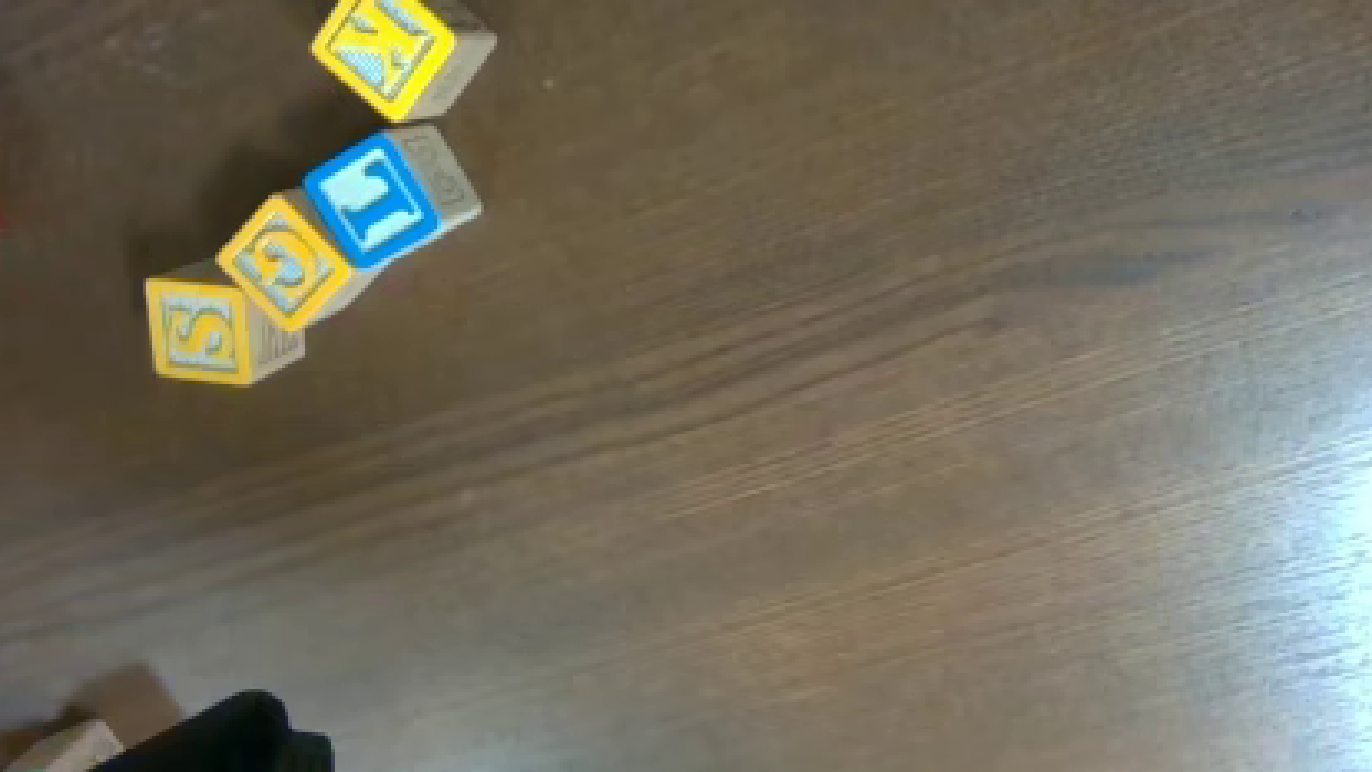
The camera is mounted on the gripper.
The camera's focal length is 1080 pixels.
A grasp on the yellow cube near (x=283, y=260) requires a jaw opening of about 3.4 centimetres.
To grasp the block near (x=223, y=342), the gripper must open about 3.6 centimetres.
